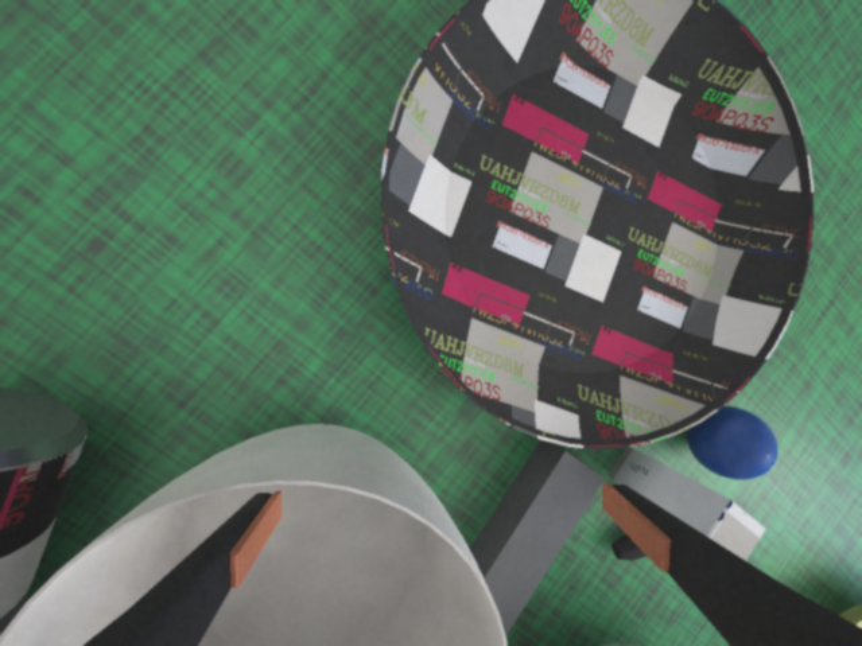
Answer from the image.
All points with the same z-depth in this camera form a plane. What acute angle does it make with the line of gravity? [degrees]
around 79 deg
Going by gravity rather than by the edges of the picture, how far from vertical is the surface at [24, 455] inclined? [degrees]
around 16 deg
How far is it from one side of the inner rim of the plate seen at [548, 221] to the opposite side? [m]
around 0.233 meters
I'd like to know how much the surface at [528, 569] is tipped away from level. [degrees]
around 0 deg
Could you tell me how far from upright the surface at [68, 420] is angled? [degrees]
around 1 deg
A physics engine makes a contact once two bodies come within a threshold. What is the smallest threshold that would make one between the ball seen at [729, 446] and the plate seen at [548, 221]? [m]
around 0.008 meters
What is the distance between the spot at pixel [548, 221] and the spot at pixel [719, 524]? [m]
around 0.158 meters
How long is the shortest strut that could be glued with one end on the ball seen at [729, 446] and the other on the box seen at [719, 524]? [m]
around 0.017 meters
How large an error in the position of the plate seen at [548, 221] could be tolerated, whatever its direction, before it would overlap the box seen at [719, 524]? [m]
around 0.014 meters
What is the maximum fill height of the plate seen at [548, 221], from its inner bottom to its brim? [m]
around 0.025 meters
